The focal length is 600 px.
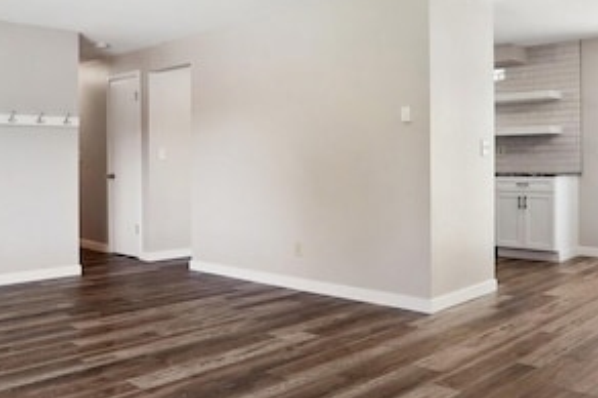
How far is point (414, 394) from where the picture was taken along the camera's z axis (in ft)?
9.37

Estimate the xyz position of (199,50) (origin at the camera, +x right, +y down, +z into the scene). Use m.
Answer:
(-1.03, -1.56, 6.12)

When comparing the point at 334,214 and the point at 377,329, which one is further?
the point at 334,214

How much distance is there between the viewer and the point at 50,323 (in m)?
4.23

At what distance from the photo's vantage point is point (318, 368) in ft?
10.6

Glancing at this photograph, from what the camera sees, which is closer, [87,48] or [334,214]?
[334,214]

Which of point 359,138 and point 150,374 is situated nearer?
point 150,374

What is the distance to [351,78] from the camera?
186 inches

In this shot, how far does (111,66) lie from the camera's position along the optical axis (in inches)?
296

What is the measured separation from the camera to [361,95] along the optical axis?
468cm

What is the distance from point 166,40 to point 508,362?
16.0 feet

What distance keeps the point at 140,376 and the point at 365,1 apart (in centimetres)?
317

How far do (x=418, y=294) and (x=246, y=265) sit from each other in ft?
6.15

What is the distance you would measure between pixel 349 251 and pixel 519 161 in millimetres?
3610

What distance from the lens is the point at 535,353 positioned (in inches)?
135

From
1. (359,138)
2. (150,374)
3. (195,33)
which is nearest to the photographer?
(150,374)

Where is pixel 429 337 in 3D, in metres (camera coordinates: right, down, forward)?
(0.81, 0.85, 3.77)

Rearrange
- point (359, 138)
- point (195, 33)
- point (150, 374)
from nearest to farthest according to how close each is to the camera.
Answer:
point (150, 374) < point (359, 138) < point (195, 33)

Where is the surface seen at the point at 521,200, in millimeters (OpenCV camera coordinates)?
(2514, -3, 6720)

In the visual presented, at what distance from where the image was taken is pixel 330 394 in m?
2.87

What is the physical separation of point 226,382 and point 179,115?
457 cm

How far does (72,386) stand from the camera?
303 cm

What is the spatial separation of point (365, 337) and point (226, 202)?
8.21 feet
